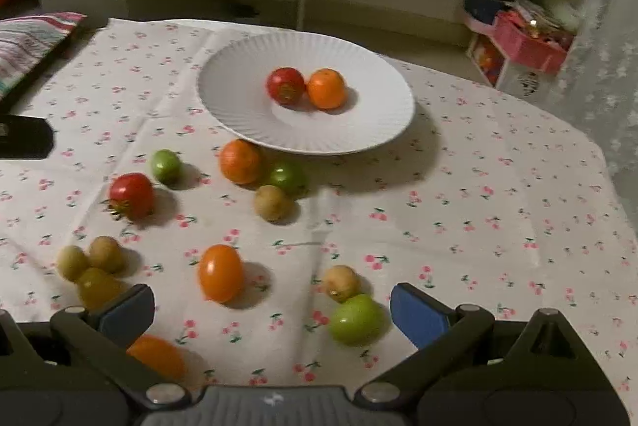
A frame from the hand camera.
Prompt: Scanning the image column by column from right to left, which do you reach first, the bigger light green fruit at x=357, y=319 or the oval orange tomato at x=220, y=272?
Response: the bigger light green fruit

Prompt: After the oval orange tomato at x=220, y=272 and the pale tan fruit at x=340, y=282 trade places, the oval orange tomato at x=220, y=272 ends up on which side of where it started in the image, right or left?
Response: right

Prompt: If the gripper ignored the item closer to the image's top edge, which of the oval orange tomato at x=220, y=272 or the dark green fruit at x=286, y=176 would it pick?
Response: the oval orange tomato

